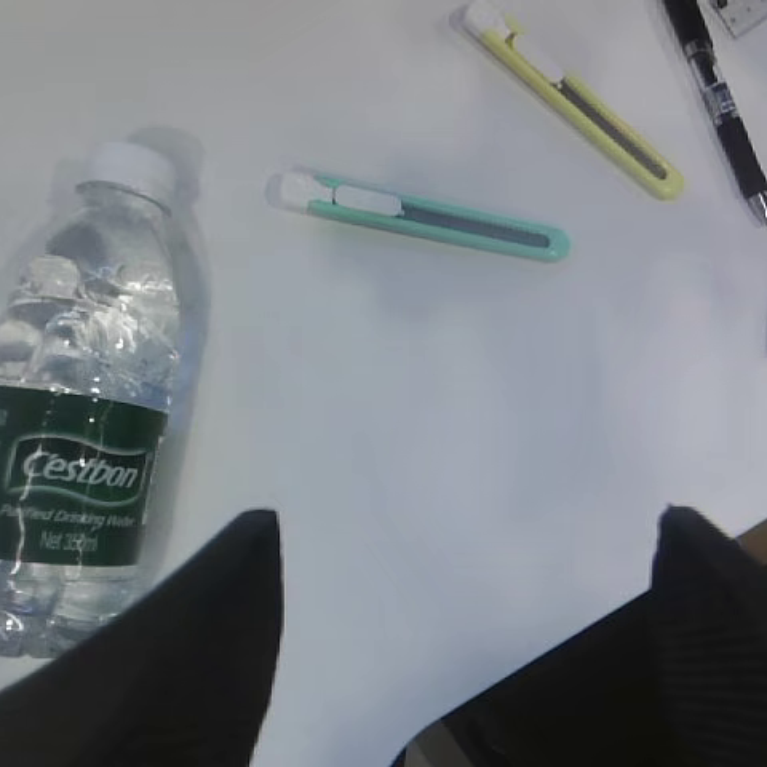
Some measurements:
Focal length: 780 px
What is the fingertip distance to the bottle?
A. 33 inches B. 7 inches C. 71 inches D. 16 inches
B
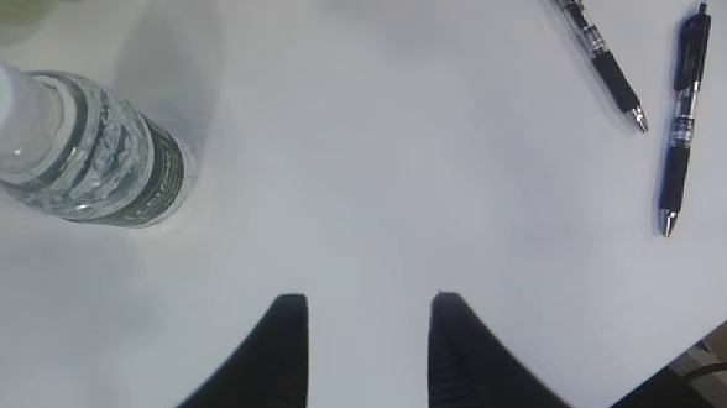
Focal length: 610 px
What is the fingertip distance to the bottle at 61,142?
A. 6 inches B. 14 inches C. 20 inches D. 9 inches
A
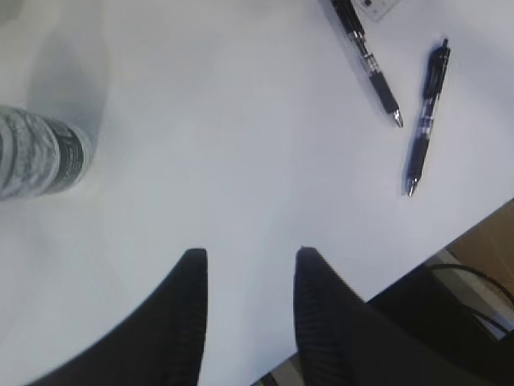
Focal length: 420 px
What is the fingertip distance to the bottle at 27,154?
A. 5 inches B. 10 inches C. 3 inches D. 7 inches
D
